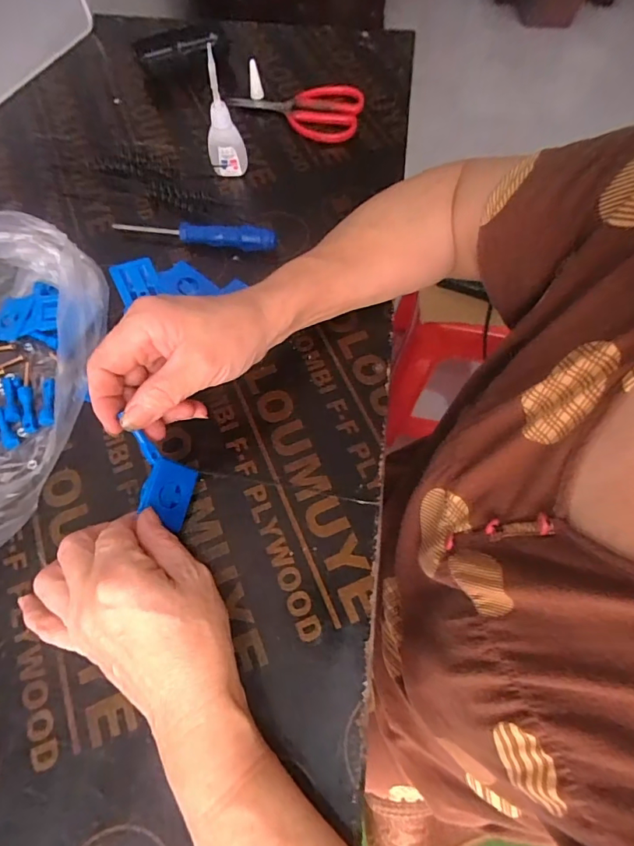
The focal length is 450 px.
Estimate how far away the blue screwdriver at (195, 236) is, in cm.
41.3
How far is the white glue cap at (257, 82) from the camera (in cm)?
49.0
